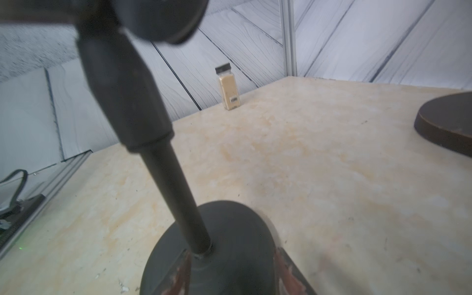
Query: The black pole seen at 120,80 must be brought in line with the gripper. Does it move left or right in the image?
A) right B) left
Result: A)
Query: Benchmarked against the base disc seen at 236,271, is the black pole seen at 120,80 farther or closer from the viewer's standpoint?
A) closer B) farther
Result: A)
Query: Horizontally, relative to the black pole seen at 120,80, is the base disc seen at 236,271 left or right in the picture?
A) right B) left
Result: A)
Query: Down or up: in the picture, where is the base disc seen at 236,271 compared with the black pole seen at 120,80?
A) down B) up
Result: A)
